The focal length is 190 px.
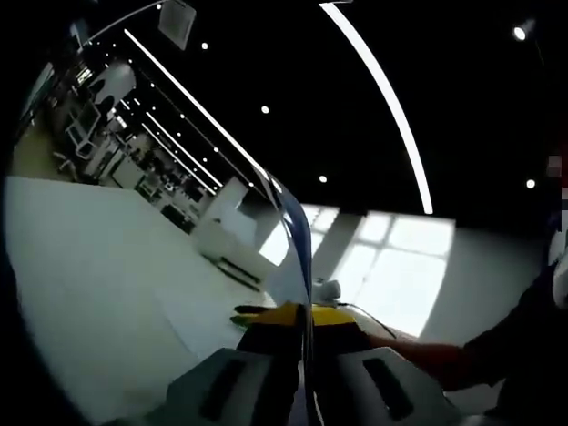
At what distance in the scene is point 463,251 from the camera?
5.694ft

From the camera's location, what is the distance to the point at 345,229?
3552 mm

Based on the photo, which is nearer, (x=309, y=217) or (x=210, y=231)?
(x=210, y=231)

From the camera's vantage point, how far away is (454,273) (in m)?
1.679

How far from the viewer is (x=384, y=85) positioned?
1.239 metres

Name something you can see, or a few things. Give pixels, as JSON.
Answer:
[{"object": "papers", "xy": [297, 242]}]

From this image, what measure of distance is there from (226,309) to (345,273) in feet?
9.653

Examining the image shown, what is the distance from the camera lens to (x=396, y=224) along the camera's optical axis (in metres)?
2.864

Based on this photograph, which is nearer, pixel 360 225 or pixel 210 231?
pixel 210 231

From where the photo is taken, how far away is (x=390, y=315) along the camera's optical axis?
199.4 centimetres

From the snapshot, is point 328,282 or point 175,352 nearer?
point 175,352

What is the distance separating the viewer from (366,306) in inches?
91.49

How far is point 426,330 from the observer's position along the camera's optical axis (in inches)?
59.64

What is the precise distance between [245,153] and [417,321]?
14.540 ft

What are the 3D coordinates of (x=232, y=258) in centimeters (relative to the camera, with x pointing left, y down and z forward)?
(22.7, 19.9, 80.5)

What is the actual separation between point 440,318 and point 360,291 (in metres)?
1.300

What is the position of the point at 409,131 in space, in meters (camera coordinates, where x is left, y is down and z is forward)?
(-1.206, -0.812, 1.466)

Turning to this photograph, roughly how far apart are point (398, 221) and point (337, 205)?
157.4 cm
